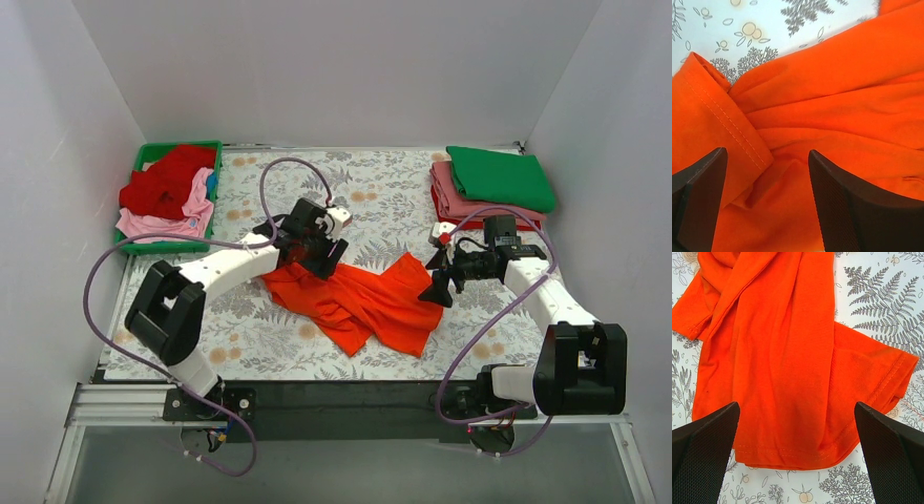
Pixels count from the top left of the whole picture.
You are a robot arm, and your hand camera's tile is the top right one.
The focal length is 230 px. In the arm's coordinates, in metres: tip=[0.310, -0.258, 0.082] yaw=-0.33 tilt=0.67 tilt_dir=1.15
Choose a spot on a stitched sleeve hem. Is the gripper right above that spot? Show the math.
Stitched sleeve hem: pixel (725, 120)
Spot straight below the gripper: (764, 144)
Gap right in the image ≈ -0.027 m
Gap up in the image ≈ 0.018 m
Image right, in the arm's axes = (cos(yaw), sin(yaw)) = (cos(-0.33), sin(-0.33)) = (0.946, -0.324)
Image up, in the arm's axes = (-sin(yaw), cos(yaw)) = (0.324, 0.946)
Move = gap right · image right + gap up · image up = -0.027 · (0.946, -0.324) + 0.018 · (0.324, 0.946) = (-0.020, 0.026) m
New position = tip + move = (0.310, -0.258) + (-0.020, 0.026) = (0.290, -0.232) m
Length of the move = √((-0.020)² + 0.026²) = 0.033 m
Lined up (within 0.02 m)? 0.033 ≥ 0.02, so no
